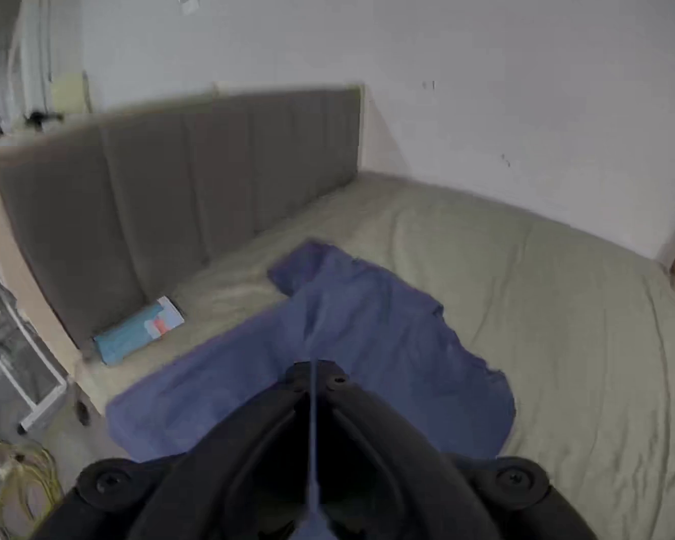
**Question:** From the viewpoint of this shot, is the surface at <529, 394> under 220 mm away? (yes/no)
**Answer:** no

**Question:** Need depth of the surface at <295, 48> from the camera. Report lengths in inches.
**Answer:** 39.1

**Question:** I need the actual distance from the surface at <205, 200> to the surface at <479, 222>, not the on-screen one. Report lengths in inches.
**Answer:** 29.0

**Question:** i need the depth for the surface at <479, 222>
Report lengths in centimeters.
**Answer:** 79.1

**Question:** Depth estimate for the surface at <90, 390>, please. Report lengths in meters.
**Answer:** 0.307

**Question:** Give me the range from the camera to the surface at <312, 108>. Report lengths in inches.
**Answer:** 28.8

